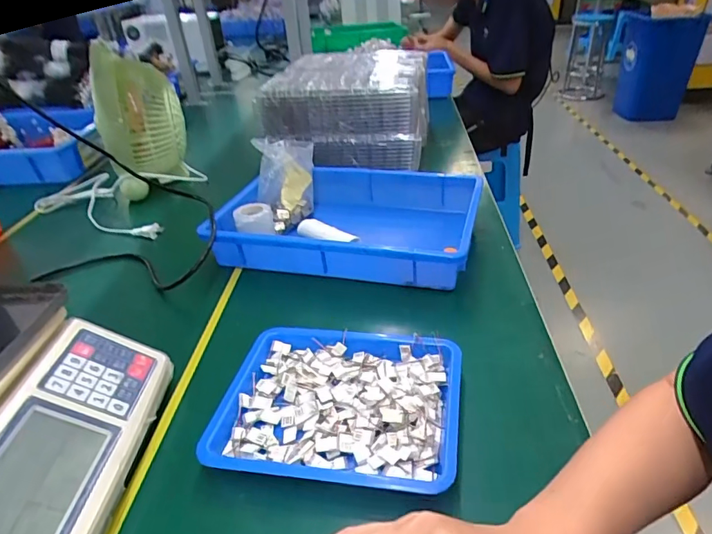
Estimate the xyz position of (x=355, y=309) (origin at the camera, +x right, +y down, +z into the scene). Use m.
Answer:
(0.000, 0.056, 0.625)

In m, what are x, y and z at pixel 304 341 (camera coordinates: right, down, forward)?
(-0.055, 0.081, 0.520)

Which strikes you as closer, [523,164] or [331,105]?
[331,105]

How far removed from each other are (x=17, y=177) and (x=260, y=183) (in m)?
0.56

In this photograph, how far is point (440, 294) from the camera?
61.0 cm

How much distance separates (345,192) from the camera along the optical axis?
2.655 ft

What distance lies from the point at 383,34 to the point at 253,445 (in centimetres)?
201.0

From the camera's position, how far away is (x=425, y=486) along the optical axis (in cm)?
35.6

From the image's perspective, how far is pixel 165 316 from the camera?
2.098ft

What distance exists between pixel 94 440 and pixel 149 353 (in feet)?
0.34

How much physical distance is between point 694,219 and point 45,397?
8.503 ft

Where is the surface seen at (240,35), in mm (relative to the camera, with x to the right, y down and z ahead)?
(-614, -1239, 2632)

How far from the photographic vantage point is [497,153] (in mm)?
1822

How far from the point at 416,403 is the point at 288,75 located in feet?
2.62

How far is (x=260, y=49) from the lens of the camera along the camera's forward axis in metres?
1.77

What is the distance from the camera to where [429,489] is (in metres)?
0.35

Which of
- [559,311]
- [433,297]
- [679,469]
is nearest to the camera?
[679,469]

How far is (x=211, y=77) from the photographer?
1.71 m

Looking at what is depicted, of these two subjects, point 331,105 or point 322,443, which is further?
point 331,105

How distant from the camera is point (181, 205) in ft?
2.89

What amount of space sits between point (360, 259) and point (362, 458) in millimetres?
260

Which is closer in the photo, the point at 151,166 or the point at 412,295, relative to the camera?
the point at 412,295

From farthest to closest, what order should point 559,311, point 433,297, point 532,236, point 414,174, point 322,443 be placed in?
point 532,236
point 559,311
point 414,174
point 433,297
point 322,443
